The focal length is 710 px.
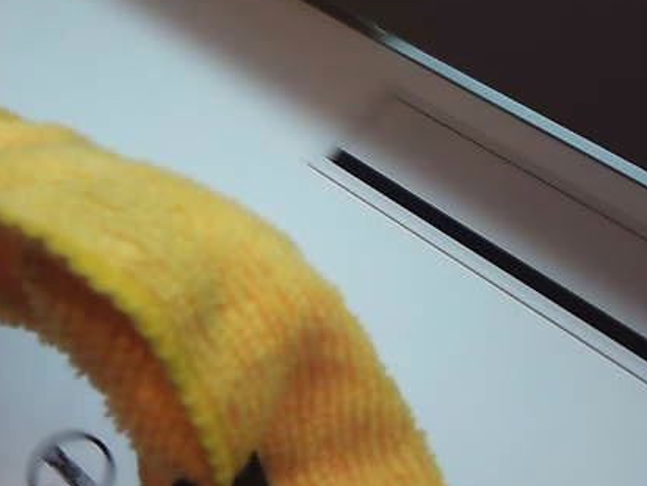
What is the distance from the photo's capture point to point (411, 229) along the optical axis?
1.613 ft

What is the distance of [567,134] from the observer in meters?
0.559

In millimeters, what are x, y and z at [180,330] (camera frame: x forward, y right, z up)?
(88, -18, -11)

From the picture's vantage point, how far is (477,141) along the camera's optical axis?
0.545 metres

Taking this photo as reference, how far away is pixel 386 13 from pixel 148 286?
525 millimetres

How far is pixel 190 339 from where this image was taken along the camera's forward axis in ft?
0.290

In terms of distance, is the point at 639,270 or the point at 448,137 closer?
the point at 639,270

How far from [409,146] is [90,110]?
0.241 metres

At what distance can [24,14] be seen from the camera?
57.5cm

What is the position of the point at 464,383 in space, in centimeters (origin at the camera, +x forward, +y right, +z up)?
(43.1, 8.3, -8.2)

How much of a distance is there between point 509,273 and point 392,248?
7.9 centimetres

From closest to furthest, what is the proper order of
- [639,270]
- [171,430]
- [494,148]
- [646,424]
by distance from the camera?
1. [171,430]
2. [646,424]
3. [639,270]
4. [494,148]

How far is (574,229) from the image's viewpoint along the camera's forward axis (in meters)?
0.506

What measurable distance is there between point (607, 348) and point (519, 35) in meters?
0.221

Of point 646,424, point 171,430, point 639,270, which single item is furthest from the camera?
point 639,270

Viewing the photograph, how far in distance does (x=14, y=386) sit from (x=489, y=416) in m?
0.263

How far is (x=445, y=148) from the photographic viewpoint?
53.9 cm

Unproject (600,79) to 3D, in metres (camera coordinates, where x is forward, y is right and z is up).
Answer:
(0.489, 0.188, 0.112)

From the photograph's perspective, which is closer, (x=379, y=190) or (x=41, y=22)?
(x=379, y=190)

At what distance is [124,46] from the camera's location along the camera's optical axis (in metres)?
0.566

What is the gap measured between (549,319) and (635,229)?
107mm

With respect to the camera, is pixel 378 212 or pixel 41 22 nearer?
pixel 378 212

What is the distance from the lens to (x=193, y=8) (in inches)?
23.72
